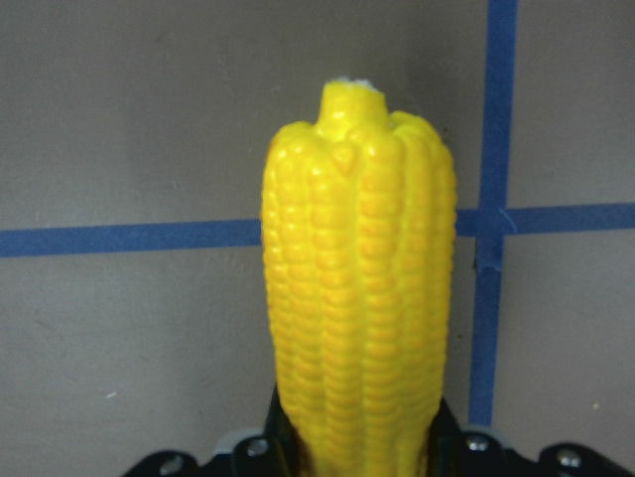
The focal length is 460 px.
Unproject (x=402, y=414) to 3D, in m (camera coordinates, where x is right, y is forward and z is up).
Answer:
(0.020, 0.113, -0.043)

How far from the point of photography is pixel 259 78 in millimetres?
155

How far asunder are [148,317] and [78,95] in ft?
0.27

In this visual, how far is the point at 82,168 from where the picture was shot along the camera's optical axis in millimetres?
161

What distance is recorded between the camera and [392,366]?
105 mm

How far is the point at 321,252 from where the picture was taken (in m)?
0.10

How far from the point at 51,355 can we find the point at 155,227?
68mm

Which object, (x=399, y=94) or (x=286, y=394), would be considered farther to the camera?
(x=399, y=94)

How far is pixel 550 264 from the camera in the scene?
175mm

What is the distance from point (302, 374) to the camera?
111 mm

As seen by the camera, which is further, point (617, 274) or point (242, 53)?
point (617, 274)

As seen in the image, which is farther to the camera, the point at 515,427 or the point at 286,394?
the point at 515,427

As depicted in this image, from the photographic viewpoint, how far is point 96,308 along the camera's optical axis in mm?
174

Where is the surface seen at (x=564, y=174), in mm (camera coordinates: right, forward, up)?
(89, 167, 24)

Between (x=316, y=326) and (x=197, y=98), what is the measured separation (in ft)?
0.31

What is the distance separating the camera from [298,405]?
0.12 metres

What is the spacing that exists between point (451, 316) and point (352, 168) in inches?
4.21

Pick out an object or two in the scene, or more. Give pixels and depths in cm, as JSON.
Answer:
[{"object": "corn", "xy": [357, 298], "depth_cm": 9.9}]
